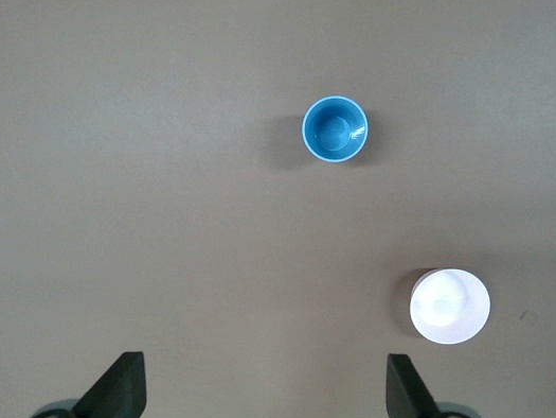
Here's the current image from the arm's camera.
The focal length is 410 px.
The camera is separated from the spot at column 407, row 353 by 0.67 m.
The distance between the lens and the spot at column 540, row 28 is 0.58 m.
The distance separating the spot at column 231, row 307 and the spot at column 407, row 353 is roughly 0.30 m.
The spot at column 85, row 169 and the spot at column 40, row 405 are 0.44 m apart.
Measured from the camera, the spot at column 40, row 405 is 0.74 m away.
